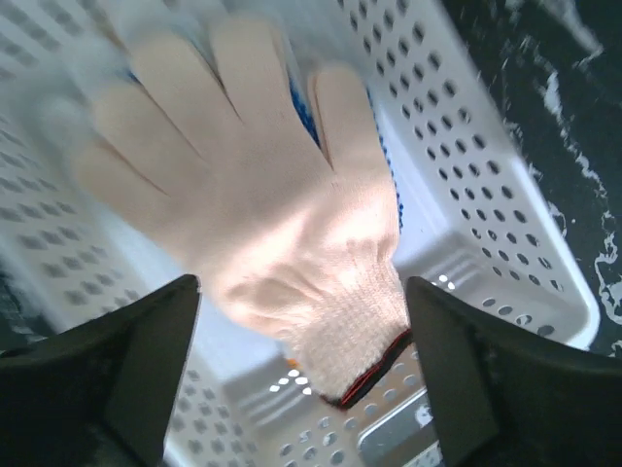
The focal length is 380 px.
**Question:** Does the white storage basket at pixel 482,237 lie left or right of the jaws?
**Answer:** right

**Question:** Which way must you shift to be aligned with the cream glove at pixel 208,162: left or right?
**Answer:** left

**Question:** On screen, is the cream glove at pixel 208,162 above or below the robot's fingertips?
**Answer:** above

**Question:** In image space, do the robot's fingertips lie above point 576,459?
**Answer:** yes

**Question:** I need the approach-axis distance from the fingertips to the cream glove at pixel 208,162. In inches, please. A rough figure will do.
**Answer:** 3 in

